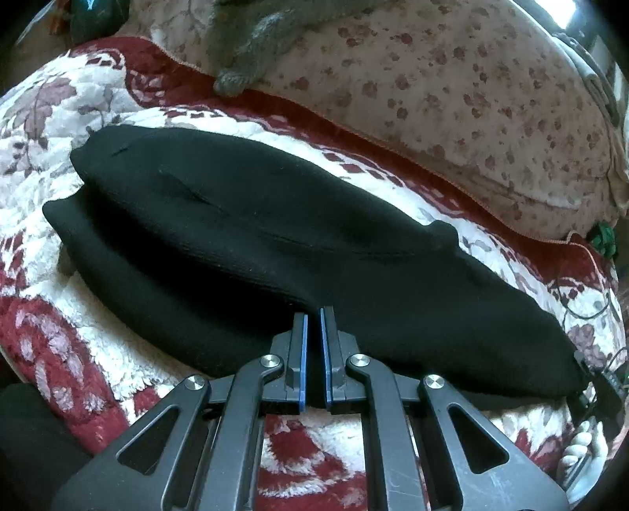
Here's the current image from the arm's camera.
Operator: What's the front-to-back distance from the black pants near (275, 236) to the grey knit garment near (255, 67), relative to the camera?
[A] 36 centimetres
[B] 16 centimetres
Robot: [B]
Operator: Check whether the distance from the camera to pixel (295, 419) exceeds 20 centimetres.
[A] No
[B] Yes
Robot: [A]
Operator: Can you tell me whether the large floral-print cushion near (452, 98) or pixel (304, 322) is closer to the camera?
[A] pixel (304, 322)
[B] the large floral-print cushion near (452, 98)
Robot: [A]
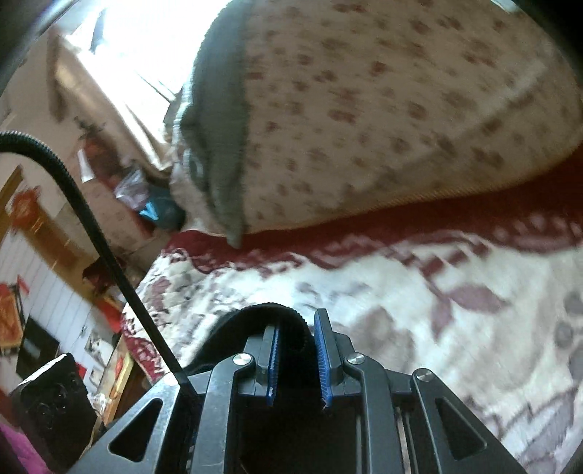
Operator: Check whether the distance from the camera to pixel (407, 398) exceeds 3 centimetres.
[A] No
[B] Yes
Robot: [B]
Operator: Can you tell me whether pixel (151, 133) or pixel (415, 236) is closer to the camera?
[A] pixel (415, 236)
[B] pixel (151, 133)
Robot: [A]
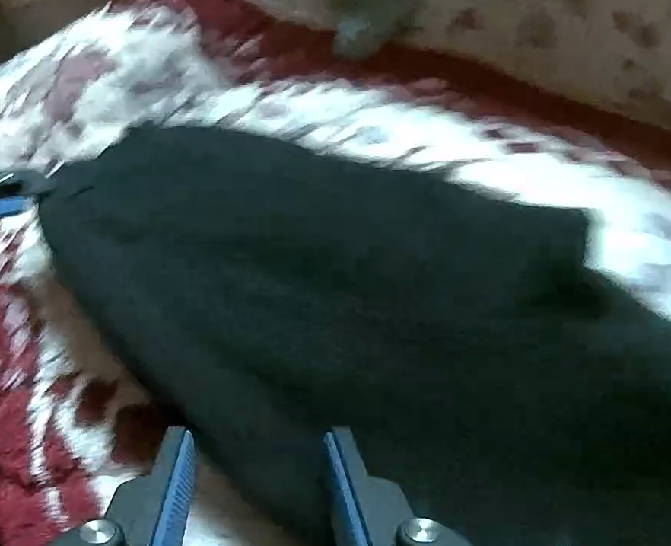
Operator: Check whether the distance from the camera to pixel (89, 94) exceeds 90 centimetres.
[A] Yes
[B] No
Robot: [B]
Operator: Can you tell me whether pixel (540, 112) or the pants near (361, 279) is closer to the camera?
[A] the pants near (361, 279)
[B] pixel (540, 112)
Robot: [A]
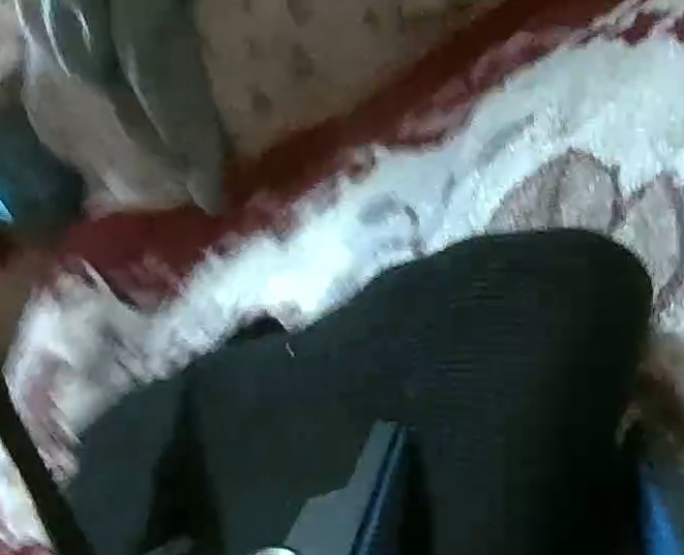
Operator: Check whether the distance from the camera to the pants near (495, 375) exceeds 6.1 centimetres.
[A] Yes
[B] No
Robot: [A]
Operator: Can you tell me whether pixel (35, 305) or pixel (505, 16) is closer to the camera?
[A] pixel (505, 16)
[B] pixel (35, 305)
Robot: [A]
